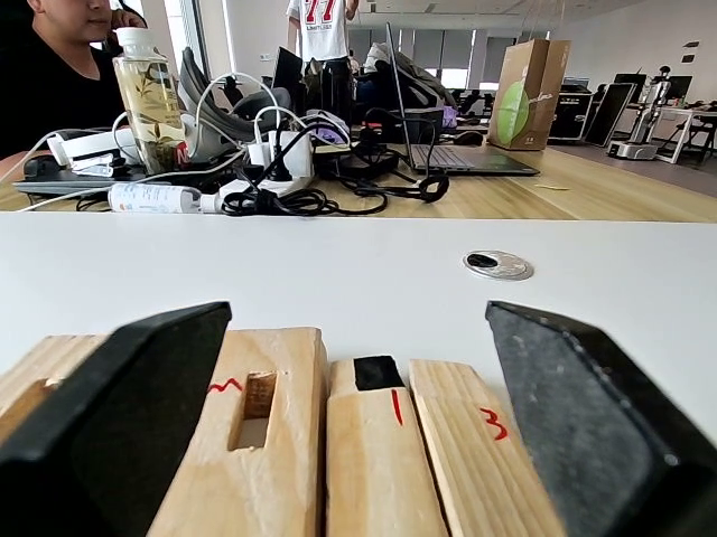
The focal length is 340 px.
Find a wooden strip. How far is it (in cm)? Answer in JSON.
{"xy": [382, 491], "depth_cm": 10.9}
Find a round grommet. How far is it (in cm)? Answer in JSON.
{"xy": [499, 265], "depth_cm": 30.3}
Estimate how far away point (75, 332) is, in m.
0.215
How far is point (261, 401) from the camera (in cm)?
15.0
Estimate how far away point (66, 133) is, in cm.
58.6
